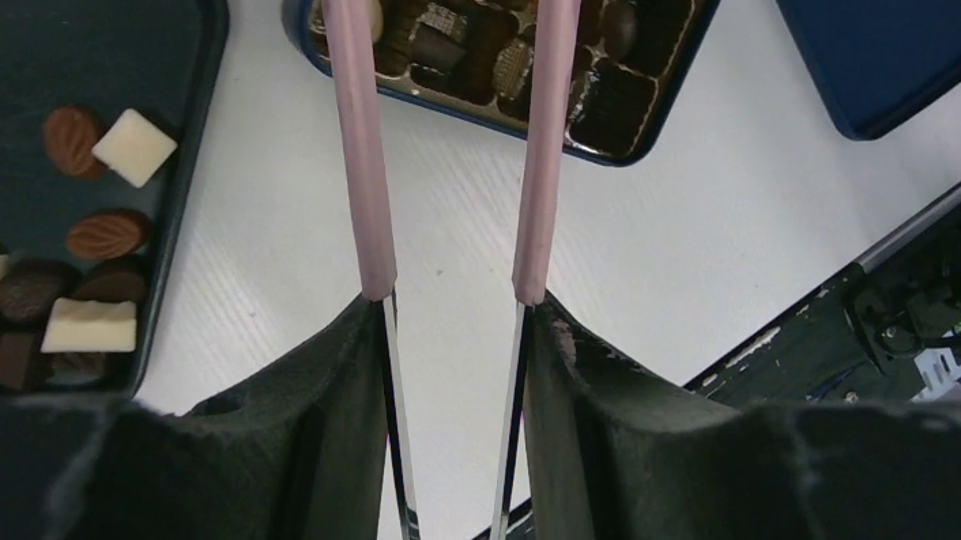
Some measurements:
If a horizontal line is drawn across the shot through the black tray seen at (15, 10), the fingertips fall below it.
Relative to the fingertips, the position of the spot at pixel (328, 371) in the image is lower.
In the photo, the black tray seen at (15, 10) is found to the left of the gripper.
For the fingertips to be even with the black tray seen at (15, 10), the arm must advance 17.0 cm.
